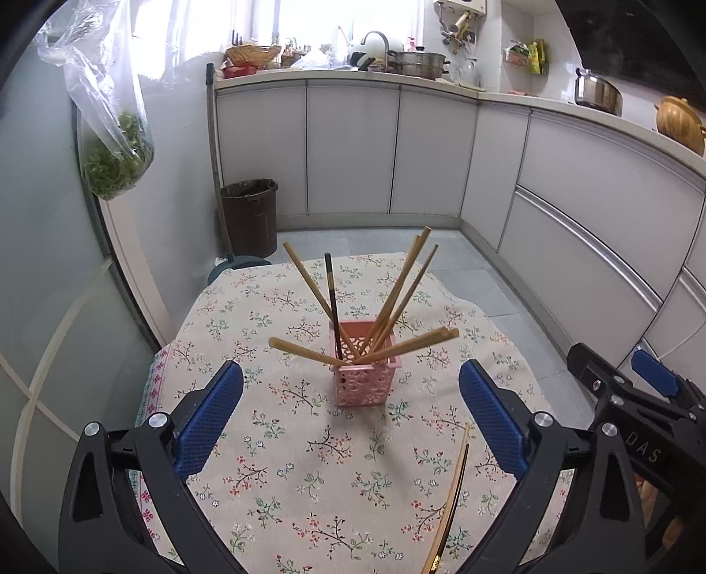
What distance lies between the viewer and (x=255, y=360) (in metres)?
0.399

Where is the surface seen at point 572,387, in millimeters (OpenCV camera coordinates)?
(707, 318, 616)

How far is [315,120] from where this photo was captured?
0.998 m

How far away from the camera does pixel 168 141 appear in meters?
0.571

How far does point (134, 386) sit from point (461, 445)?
0.535m

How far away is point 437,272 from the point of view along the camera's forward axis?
1096 millimetres

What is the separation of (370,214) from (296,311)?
3.153 feet

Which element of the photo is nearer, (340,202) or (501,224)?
(501,224)

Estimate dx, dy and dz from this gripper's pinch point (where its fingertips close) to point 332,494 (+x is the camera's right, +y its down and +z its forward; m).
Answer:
(-0.023, 0.202, 0.116)

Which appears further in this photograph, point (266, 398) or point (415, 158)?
point (415, 158)

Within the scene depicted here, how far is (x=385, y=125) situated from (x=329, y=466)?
122.7 centimetres

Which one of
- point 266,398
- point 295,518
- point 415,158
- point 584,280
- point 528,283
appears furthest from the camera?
point 415,158

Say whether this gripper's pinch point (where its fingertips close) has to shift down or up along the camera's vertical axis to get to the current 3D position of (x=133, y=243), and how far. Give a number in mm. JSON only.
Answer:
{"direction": "up", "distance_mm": 112}

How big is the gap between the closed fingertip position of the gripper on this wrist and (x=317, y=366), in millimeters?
284

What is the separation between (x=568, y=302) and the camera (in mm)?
681

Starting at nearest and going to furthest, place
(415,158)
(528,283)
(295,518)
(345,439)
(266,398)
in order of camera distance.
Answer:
(295,518) < (345,439) < (266,398) < (528,283) < (415,158)

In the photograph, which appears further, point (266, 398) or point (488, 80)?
point (488, 80)

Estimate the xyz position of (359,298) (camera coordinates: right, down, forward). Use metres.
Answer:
(0.013, 0.018, 0.517)

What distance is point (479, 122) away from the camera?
3.369ft

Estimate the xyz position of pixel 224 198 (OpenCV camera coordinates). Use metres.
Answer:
(-0.489, -0.346, 0.916)

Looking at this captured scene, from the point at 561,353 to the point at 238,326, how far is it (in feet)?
3.237

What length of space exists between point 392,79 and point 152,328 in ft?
3.994

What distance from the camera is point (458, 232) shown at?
1.416 m

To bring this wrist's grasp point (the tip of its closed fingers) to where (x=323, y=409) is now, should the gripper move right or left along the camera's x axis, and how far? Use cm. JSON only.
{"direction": "left", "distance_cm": 4.0}

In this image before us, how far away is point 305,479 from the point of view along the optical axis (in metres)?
0.260

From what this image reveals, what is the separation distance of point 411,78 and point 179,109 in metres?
0.926

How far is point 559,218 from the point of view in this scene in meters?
0.685
